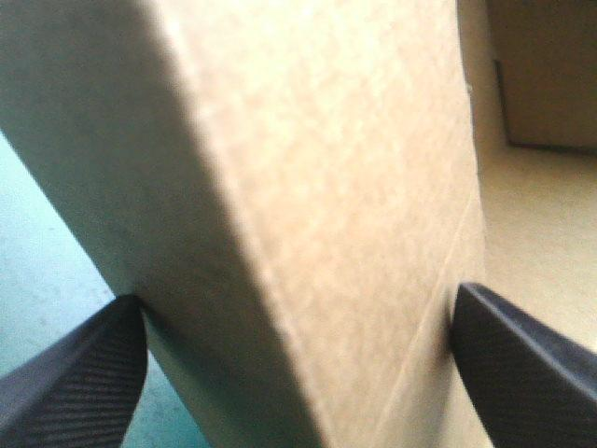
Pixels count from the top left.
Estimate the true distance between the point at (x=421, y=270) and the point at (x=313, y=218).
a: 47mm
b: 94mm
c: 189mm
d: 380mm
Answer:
a
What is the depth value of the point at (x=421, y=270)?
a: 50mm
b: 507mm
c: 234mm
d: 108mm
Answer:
d
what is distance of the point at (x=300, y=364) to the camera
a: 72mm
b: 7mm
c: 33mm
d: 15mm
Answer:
a
